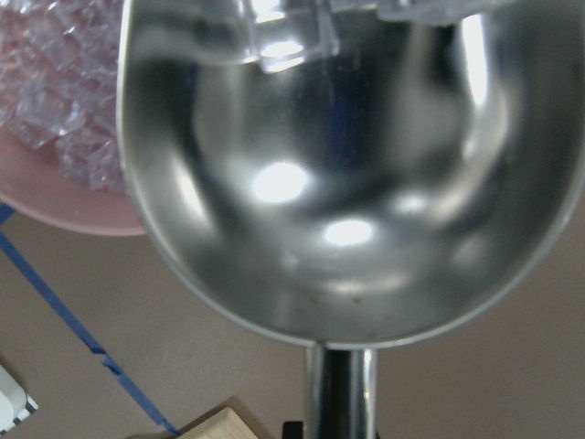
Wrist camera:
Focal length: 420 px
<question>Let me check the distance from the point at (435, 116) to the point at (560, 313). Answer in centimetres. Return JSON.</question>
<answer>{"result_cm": 22.8}</answer>
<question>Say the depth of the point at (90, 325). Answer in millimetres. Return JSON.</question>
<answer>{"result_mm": 321}</answer>
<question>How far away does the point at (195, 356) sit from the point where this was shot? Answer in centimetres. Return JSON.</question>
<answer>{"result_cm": 31.9}</answer>
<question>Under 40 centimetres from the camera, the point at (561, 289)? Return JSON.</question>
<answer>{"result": true}</answer>
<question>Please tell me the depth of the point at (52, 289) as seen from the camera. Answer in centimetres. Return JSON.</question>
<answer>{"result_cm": 31.7}</answer>
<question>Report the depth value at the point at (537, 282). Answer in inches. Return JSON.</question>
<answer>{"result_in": 10.9}</answer>
